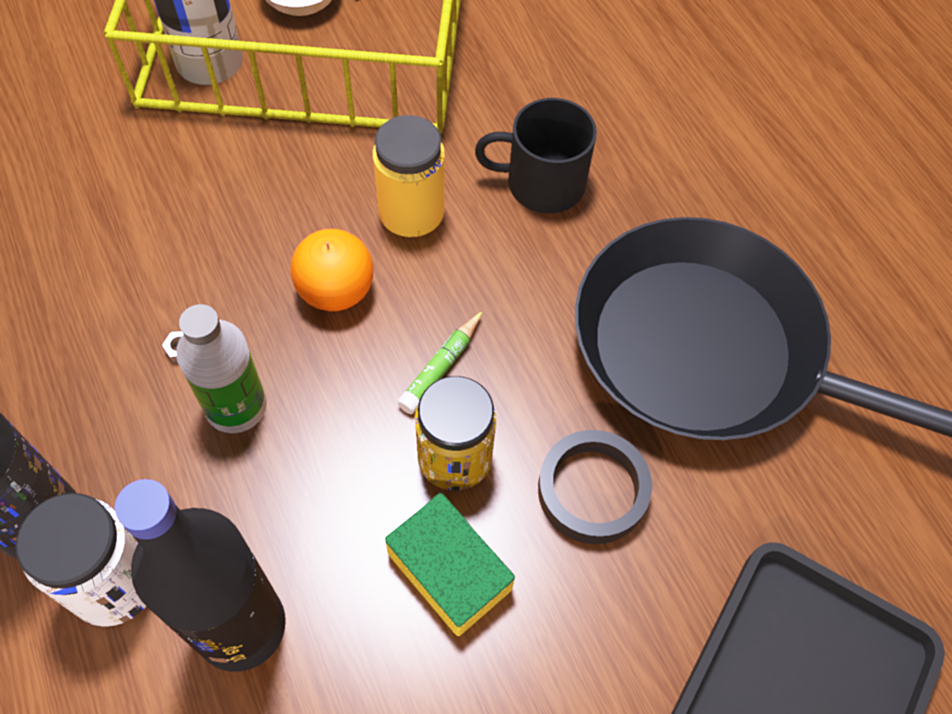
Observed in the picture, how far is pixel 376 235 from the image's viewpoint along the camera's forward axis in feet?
3.30

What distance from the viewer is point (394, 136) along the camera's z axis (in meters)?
0.92

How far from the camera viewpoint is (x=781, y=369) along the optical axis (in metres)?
0.94

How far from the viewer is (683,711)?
776 mm

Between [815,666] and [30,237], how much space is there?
2.771ft

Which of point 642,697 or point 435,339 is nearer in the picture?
point 642,697

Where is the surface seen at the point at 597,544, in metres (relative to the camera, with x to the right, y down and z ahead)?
(0.107, 0.164, 0.860)

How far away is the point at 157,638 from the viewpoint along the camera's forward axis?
31.96 inches

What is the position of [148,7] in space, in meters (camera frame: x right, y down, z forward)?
(-0.363, -0.387, 1.085)

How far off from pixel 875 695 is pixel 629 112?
641 mm

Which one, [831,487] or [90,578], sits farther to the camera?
[831,487]

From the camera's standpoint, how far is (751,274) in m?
0.98

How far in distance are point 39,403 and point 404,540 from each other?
1.224ft

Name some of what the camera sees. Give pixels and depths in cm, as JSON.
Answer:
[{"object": "pan", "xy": [716, 333], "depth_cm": 95.9}, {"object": "sponge", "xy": [449, 563], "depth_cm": 80.9}]

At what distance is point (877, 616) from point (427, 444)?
41.1cm

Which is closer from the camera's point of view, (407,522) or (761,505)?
(407,522)

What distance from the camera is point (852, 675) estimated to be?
0.81 metres

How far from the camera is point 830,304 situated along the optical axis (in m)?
0.98
